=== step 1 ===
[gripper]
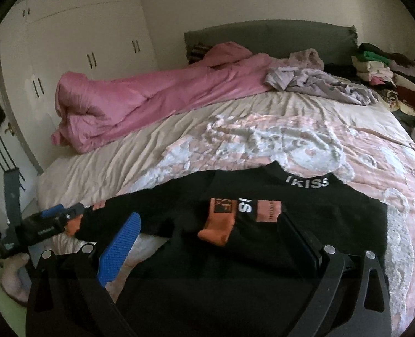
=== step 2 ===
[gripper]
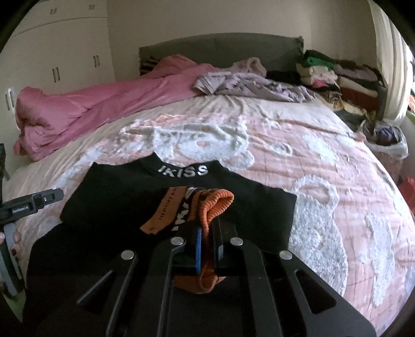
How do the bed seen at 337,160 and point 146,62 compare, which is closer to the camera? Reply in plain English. Pretty sure it's the bed seen at 337,160.
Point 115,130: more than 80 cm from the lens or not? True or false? False.
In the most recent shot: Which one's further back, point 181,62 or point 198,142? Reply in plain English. I think point 181,62.
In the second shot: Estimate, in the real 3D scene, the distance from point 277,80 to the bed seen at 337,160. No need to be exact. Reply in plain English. I get 145 cm.
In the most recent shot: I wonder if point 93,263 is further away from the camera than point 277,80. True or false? False.
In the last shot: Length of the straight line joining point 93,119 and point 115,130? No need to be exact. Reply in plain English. approx 27 cm
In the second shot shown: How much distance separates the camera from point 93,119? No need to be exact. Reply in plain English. About 67 cm.
